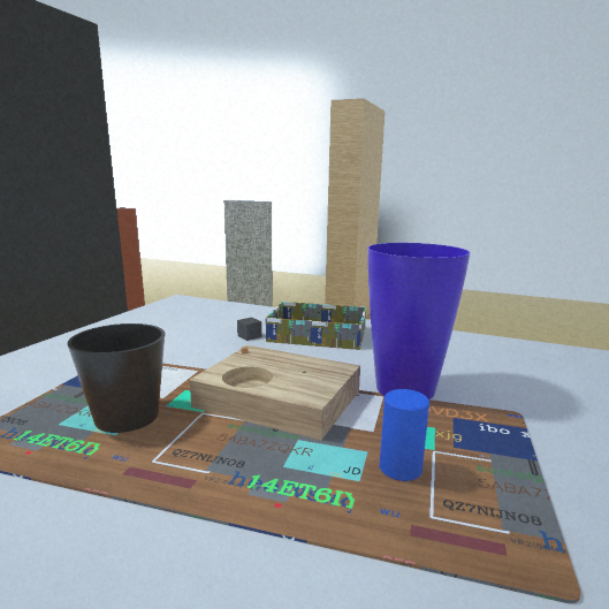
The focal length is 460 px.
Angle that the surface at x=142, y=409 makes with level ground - 81°
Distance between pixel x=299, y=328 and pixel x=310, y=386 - 20.0 cm
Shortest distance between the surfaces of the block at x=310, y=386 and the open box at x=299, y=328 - 10.0 cm
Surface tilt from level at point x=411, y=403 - 2°
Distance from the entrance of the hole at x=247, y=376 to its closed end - 1.6 cm
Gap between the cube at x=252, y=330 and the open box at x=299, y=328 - 1.1 cm
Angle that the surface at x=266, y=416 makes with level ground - 90°
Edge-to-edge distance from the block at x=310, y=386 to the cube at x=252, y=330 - 10.3 cm
